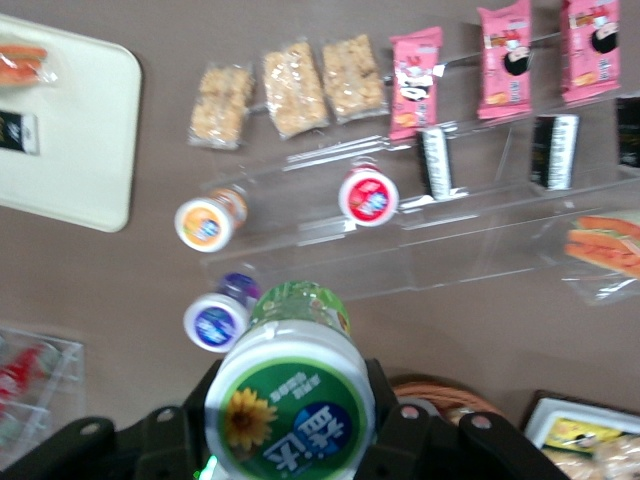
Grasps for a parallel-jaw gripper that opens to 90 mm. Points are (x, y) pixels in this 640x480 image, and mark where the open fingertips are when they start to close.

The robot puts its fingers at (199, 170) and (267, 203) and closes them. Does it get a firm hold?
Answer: No

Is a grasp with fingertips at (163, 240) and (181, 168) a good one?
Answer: No

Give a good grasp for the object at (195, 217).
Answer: [[192, 190], [233, 248]]

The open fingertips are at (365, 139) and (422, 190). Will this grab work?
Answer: No

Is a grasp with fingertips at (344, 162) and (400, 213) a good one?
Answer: Yes

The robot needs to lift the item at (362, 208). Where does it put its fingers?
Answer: [[333, 202], [403, 187]]

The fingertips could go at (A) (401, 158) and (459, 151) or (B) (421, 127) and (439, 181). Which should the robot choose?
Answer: A

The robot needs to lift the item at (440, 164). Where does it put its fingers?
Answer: [[407, 165], [455, 158]]

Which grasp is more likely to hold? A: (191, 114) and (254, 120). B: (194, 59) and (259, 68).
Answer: A

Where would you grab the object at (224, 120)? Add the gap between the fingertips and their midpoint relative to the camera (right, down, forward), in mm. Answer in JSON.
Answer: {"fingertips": [[194, 104], [252, 119]], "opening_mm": 79, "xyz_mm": [-133, -170, 506]}

